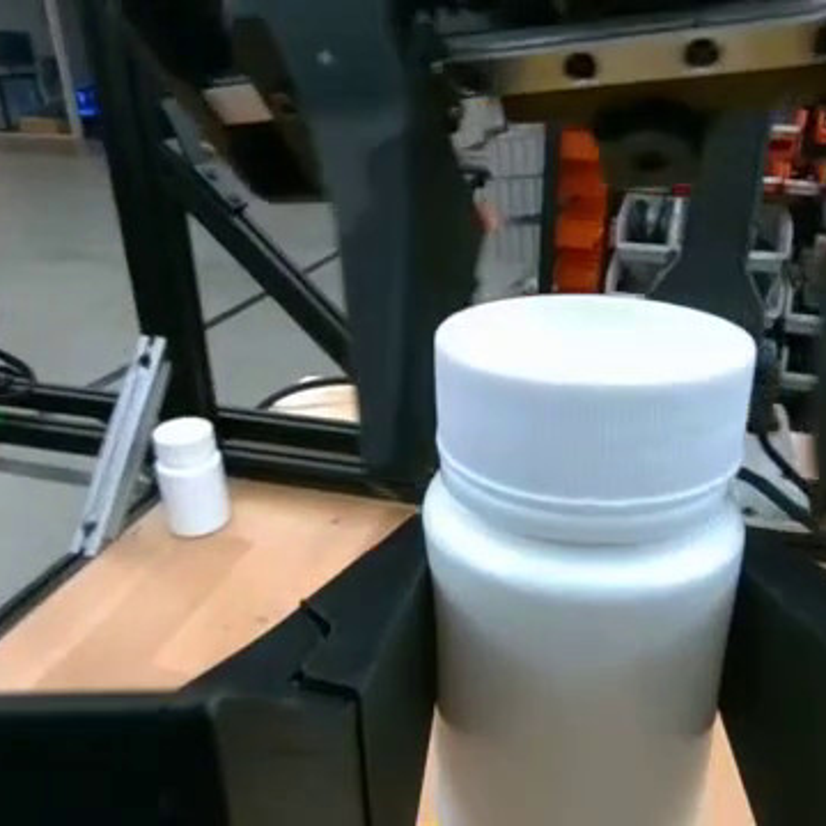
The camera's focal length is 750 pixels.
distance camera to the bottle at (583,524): 3 inches.
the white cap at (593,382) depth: 3 inches.
